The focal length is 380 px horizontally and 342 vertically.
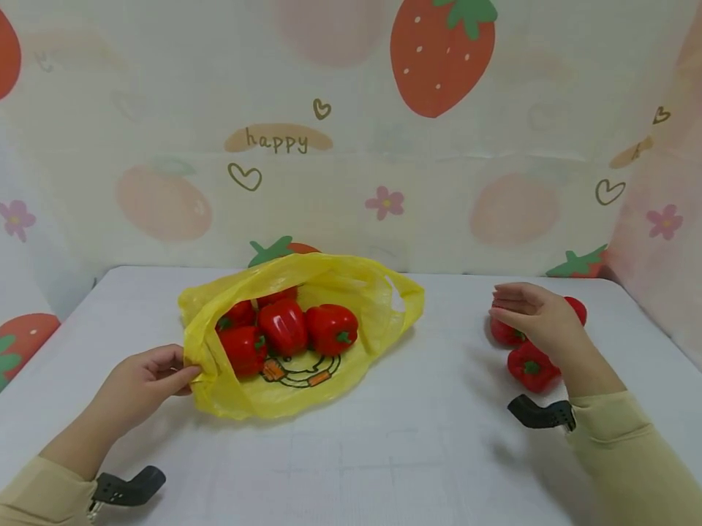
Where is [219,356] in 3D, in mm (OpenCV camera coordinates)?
(-160, 126, 462)

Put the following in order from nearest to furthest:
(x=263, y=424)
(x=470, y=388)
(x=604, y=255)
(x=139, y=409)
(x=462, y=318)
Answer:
(x=139, y=409), (x=263, y=424), (x=470, y=388), (x=462, y=318), (x=604, y=255)

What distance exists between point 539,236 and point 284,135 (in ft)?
1.629

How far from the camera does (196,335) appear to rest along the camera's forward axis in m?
0.436

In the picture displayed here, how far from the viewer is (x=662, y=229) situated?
0.661 metres

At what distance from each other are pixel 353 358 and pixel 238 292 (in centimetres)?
20.6

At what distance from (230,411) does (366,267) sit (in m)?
0.293

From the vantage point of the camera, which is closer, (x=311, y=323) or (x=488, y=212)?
(x=311, y=323)

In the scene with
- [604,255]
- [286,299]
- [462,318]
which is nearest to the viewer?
[286,299]

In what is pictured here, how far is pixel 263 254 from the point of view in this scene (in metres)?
0.720

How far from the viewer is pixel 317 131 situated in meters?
0.562

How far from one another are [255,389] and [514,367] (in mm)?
365

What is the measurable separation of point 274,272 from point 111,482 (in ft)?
0.972

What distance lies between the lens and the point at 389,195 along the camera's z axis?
65.0cm

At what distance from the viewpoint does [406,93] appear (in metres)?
0.534

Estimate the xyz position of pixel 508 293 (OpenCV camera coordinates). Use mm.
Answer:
(204, 45, 481)

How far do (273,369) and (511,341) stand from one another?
1.214ft

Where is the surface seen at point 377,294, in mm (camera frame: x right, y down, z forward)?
(42, 55, 591)

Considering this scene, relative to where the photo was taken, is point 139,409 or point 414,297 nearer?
point 139,409

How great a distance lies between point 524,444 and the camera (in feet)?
1.546

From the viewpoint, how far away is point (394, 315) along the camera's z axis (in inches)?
23.54

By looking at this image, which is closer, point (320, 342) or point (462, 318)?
point (320, 342)

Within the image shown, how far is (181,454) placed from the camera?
445 millimetres
